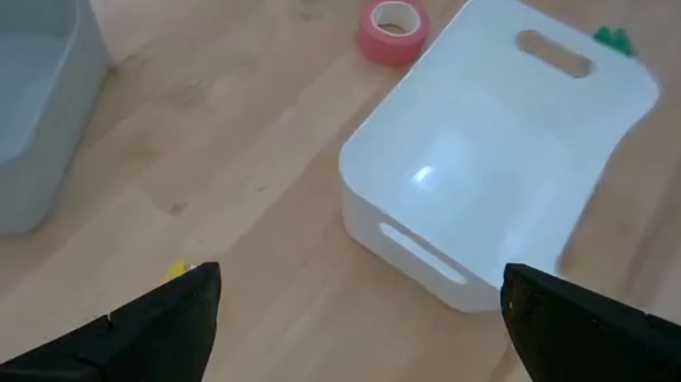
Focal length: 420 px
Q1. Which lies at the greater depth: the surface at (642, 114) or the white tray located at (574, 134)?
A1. the white tray located at (574, 134)

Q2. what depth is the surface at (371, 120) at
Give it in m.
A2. 0.250 meters

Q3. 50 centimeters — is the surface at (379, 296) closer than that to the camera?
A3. yes

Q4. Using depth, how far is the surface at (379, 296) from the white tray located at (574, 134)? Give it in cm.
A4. 20.5 centimeters

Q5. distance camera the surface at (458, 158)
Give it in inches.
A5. 13.3 inches

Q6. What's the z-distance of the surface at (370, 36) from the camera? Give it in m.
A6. 0.360 meters

